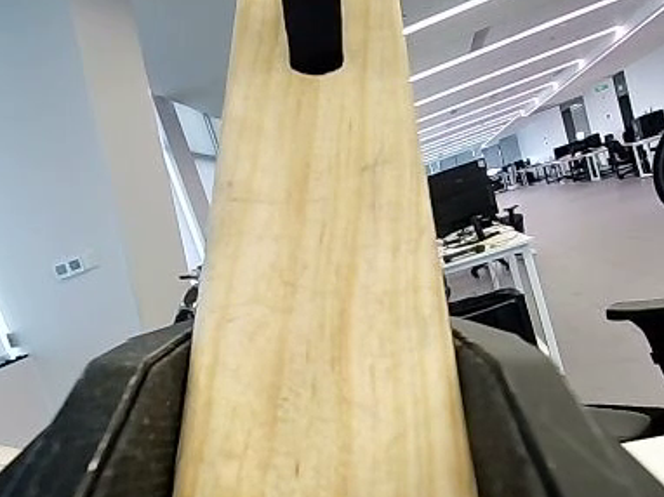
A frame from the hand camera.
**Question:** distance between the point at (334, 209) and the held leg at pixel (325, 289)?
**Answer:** 16 mm

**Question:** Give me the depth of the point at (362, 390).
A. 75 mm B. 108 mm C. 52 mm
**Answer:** A

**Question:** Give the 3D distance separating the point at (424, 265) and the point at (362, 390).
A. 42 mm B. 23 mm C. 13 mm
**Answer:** B

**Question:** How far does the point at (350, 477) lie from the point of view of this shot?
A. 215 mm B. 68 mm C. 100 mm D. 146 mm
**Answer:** B

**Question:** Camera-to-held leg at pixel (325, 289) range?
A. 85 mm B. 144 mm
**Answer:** A

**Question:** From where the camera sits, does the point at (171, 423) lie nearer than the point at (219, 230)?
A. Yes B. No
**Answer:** A

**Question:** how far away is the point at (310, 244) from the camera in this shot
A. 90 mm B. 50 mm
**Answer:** A

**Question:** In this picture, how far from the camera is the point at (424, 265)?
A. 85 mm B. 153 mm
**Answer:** A

